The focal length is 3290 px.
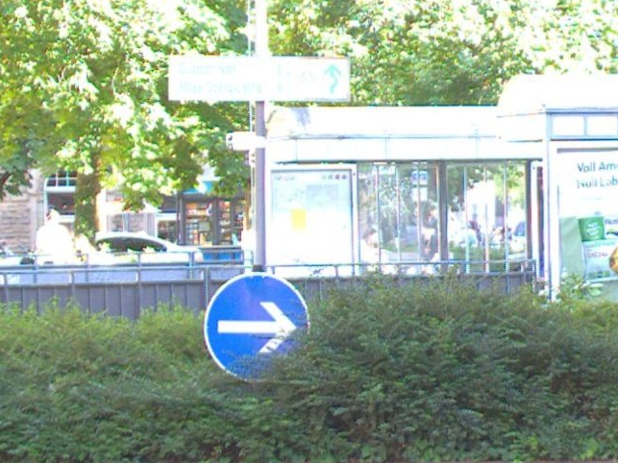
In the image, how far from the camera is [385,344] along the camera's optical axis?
690 inches

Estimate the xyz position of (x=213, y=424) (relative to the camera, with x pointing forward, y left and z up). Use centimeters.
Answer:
(1766, 51, -102)

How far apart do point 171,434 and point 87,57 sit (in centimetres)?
3834

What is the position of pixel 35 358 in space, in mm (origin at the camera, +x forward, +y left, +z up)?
(19097, 1578, -731)

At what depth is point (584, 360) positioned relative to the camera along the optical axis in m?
17.4

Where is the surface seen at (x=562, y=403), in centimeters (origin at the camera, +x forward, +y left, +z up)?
(1742, -134, -91)

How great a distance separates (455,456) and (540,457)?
470 millimetres

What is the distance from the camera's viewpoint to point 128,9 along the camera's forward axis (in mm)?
52973

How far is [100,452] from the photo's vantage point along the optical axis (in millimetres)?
17718

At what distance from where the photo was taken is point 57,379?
61.4 ft

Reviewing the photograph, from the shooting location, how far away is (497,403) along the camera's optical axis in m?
17.4

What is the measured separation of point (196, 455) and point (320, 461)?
75 cm

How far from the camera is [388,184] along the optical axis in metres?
45.0

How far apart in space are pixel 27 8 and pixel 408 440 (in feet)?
135

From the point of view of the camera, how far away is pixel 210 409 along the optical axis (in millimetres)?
17653

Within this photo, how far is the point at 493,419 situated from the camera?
17.4 meters
